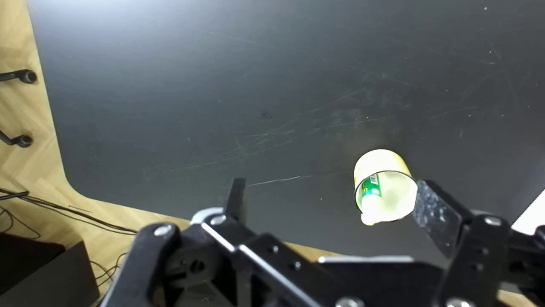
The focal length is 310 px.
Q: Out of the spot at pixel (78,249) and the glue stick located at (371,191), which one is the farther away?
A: The spot at pixel (78,249)
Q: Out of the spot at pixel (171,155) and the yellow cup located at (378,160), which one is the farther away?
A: The spot at pixel (171,155)
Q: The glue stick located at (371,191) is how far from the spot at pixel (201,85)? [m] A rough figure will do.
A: 0.33 m
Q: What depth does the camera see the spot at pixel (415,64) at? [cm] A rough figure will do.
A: 47 cm
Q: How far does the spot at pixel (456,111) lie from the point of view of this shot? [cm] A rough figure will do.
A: 49 cm
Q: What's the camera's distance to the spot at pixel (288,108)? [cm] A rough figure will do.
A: 53 cm
